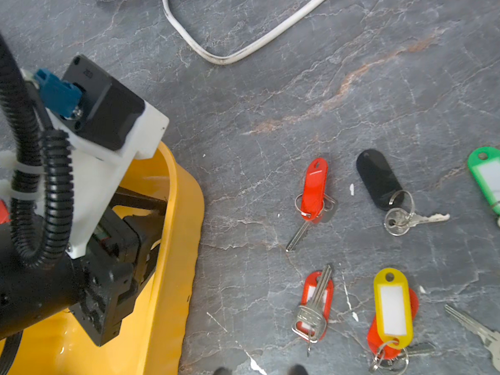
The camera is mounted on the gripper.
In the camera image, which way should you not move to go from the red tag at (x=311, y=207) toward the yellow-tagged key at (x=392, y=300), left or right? Left.
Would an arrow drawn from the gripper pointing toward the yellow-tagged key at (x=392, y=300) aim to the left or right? Right.
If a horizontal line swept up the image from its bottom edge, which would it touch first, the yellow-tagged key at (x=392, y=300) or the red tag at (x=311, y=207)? The yellow-tagged key.
